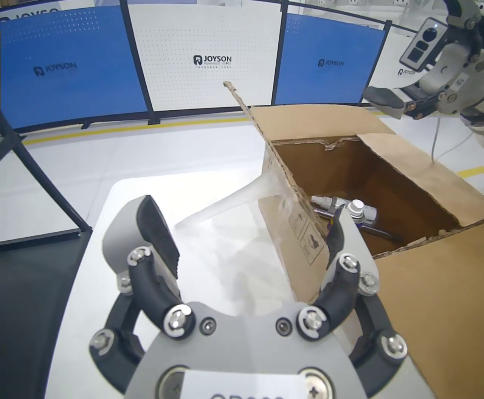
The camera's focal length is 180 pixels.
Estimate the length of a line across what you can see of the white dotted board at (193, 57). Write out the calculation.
Actual span ≈ 143.8 cm
Edges: (140, 57), (276, 57)
Apparent span = 276 − 140 = 136 px
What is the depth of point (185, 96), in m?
2.043
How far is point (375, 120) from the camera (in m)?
0.407
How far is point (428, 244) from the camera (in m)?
0.180
